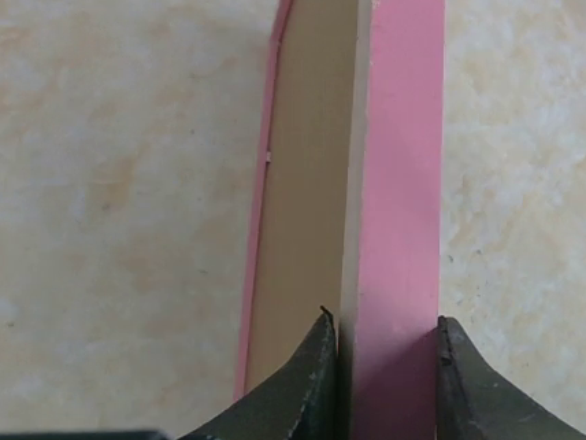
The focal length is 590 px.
distance the point at (237, 409) and the point at (227, 6)
Give it in cm. Round it. Answer in JSON.
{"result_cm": 48}
distance the point at (252, 222) and the point at (340, 355)
Give it in cm. Round it. Answer in JSON.
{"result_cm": 34}
distance the point at (510, 121) and the point at (555, 10)
Give it in cm. Round it. Answer in JSON.
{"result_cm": 15}
What's the depth to the point at (237, 409), in cm? Round it. Answer in JSON.
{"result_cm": 9}
The point at (252, 222) further away than the point at (340, 355)? Answer in JSON.
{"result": true}
What depth would a depth sensor at the camera report for the point at (530, 76), in cm? Round it. Answer in JSON.
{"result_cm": 57}
